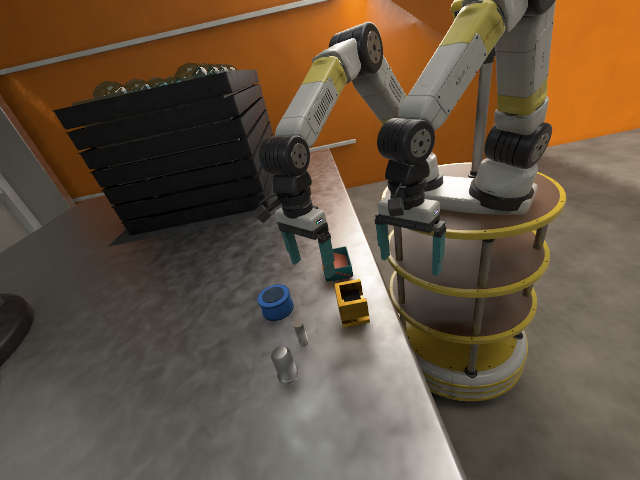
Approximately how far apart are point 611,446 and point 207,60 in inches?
147.44

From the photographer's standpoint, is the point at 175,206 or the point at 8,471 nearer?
the point at 8,471

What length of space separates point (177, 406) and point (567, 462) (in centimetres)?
135.1

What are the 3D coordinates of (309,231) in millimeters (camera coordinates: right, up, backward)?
(-21, 17, -591)

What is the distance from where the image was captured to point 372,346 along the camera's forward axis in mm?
778

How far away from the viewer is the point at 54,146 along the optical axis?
10.257 ft

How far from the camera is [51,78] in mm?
2817

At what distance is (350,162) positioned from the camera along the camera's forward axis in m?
3.448

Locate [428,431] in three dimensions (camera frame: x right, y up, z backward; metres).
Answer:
(0.218, -0.384, -0.586)

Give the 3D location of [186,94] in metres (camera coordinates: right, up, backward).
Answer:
(-0.632, 0.689, -1.382)

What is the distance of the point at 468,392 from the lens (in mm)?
1206

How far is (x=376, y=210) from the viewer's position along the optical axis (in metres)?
2.977

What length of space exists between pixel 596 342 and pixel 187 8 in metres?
3.804

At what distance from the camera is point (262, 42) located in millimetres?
2793

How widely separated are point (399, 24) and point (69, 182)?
391.9 centimetres

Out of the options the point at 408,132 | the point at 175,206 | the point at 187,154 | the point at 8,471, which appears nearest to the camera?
the point at 408,132

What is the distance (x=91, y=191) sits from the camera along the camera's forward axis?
340.1 cm

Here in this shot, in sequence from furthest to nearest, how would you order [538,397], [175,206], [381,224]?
[175,206] → [538,397] → [381,224]

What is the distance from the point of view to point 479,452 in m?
1.130

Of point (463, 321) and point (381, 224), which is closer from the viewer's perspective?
point (381, 224)

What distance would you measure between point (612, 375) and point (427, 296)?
878 millimetres

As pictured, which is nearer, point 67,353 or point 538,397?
point 67,353

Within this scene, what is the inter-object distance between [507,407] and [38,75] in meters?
4.457
